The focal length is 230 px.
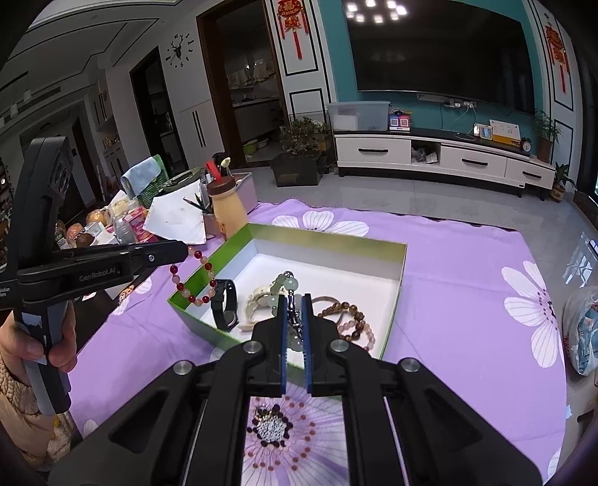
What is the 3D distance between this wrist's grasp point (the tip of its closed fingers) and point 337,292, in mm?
223

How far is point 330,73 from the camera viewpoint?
1.60 metres

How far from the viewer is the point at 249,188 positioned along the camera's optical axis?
592 millimetres

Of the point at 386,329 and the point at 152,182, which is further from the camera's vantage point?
the point at 152,182

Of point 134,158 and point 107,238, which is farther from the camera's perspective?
point 134,158

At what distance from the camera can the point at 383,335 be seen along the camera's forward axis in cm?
26.5

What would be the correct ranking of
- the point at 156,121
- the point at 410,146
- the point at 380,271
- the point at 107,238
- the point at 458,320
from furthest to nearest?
the point at 156,121 > the point at 410,146 > the point at 107,238 > the point at 380,271 > the point at 458,320

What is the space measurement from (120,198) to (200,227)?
1.398 feet

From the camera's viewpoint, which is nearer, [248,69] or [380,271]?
[380,271]

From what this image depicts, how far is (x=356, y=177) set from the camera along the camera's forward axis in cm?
186.1

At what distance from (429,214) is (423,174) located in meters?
0.51

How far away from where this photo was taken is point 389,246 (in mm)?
306

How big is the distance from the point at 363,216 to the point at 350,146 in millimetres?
1393

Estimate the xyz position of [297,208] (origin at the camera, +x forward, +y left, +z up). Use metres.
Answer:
(0.578, -0.004, 0.089)

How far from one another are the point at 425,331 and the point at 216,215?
443mm

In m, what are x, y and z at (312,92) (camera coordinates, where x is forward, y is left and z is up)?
(1.775, -0.155, 1.371)

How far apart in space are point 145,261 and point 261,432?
21.3 cm

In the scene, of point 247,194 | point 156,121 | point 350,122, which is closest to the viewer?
point 247,194

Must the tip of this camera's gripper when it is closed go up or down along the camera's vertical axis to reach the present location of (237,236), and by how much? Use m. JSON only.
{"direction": "up", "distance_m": 0.049}

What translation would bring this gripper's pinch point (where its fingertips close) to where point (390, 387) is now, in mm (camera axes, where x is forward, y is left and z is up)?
(-71, -29, -10)

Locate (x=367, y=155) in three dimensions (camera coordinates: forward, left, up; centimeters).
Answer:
(166.7, -56.9, 69.5)

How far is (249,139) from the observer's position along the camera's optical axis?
3.12m

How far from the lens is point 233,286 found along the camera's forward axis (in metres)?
0.34

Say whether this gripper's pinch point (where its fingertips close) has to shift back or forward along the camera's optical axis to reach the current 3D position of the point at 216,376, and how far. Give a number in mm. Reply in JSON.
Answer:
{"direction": "back", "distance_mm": 72}

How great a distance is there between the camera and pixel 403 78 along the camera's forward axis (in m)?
1.36

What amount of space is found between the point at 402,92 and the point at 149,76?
4.07 meters

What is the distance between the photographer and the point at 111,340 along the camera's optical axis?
0.31m
